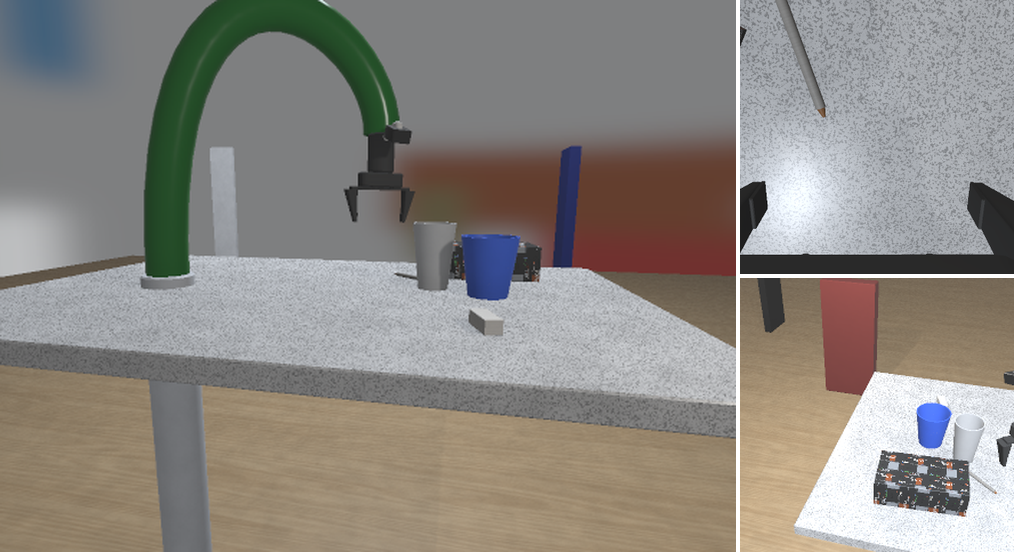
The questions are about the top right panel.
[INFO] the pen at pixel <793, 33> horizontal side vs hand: left
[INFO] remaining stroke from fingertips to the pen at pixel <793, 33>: 100 millimetres
